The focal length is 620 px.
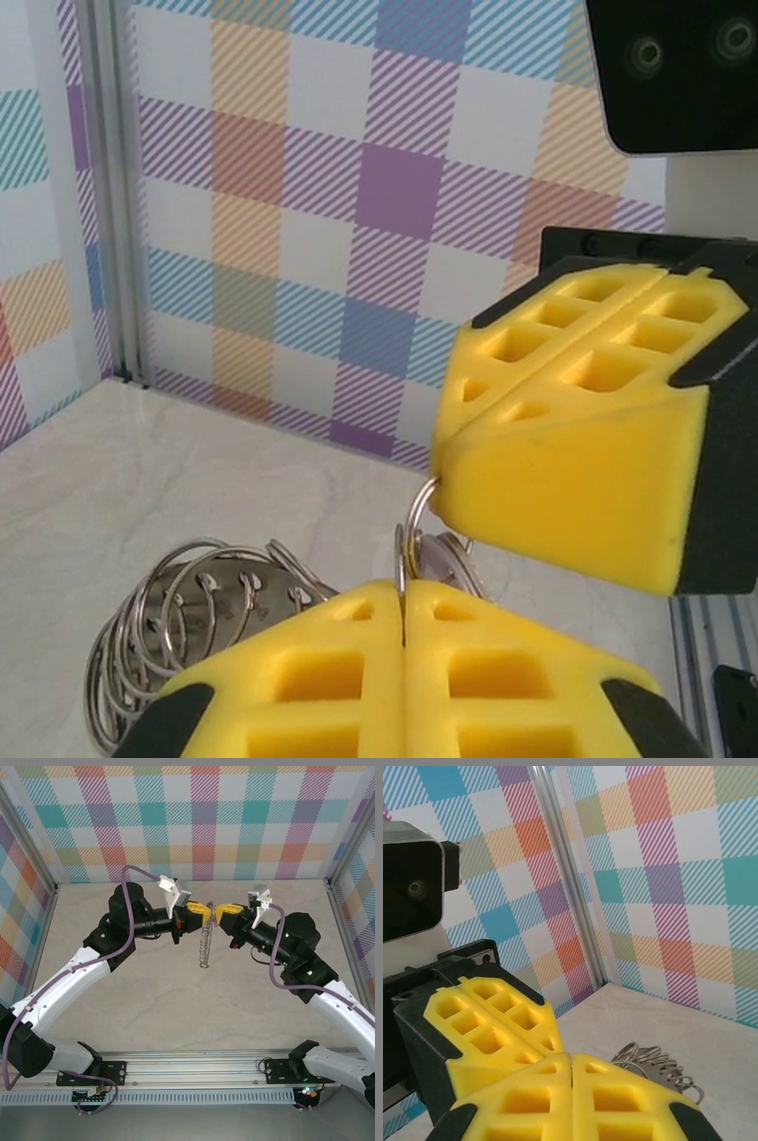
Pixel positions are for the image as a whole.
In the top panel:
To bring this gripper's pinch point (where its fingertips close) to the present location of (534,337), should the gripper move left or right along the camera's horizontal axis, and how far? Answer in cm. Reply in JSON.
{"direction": "right", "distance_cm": 2.4}

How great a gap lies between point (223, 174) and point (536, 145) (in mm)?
348

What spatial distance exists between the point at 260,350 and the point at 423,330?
0.730 ft

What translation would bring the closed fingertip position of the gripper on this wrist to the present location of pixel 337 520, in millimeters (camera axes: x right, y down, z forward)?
(-47, 111, 552)

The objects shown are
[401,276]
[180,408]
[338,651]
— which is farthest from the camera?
[180,408]

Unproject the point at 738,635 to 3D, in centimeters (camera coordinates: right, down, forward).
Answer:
(34.5, 24.7, 57.8)

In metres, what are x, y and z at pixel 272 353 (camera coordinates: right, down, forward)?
(-0.136, -0.034, 0.804)

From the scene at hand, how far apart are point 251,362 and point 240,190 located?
222mm

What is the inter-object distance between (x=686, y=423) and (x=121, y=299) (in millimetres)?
814

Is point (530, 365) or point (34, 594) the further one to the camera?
point (34, 594)

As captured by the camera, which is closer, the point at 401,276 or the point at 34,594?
the point at 34,594

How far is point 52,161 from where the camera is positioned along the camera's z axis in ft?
2.176

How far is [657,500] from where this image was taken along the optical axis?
0.088 m

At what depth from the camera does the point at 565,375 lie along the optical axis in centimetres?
9.9

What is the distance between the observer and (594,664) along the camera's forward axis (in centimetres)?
6.6

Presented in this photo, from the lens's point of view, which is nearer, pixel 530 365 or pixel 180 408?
pixel 530 365

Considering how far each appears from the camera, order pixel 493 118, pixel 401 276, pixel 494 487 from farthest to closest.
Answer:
pixel 401 276 → pixel 493 118 → pixel 494 487

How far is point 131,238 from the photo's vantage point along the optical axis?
0.770m

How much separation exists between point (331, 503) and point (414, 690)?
0.615 metres

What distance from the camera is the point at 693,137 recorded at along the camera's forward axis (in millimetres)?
124

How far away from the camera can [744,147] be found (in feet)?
0.386

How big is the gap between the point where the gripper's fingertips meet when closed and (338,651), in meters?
0.023

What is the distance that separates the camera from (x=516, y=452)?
90 millimetres

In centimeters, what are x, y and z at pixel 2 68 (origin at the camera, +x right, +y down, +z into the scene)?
(-34.6, -28.5, 57.7)

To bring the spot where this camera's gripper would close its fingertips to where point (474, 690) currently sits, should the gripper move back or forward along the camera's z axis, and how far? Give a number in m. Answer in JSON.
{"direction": "back", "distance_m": 0.021}

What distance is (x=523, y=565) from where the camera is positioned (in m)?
0.623

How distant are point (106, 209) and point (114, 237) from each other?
35mm
